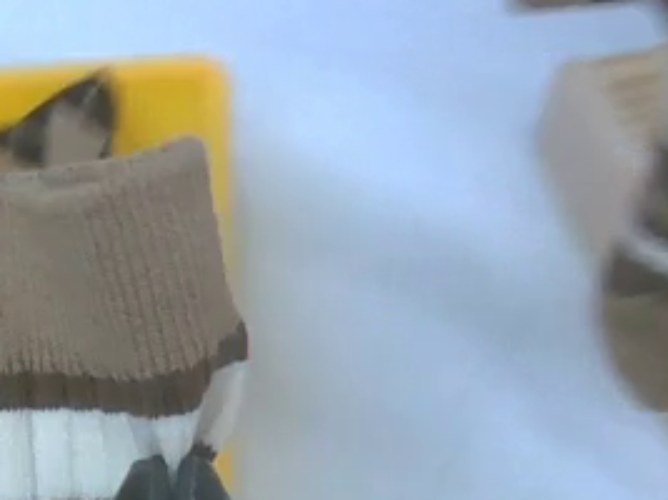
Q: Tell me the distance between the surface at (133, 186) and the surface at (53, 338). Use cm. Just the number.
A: 2.7
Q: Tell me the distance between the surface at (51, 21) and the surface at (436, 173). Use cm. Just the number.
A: 24.8
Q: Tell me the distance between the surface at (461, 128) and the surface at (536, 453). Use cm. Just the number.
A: 18.6
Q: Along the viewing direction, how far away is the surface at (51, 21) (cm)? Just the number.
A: 57.5
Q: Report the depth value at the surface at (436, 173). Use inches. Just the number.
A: 19.5
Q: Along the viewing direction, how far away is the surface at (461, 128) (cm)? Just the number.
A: 51.6
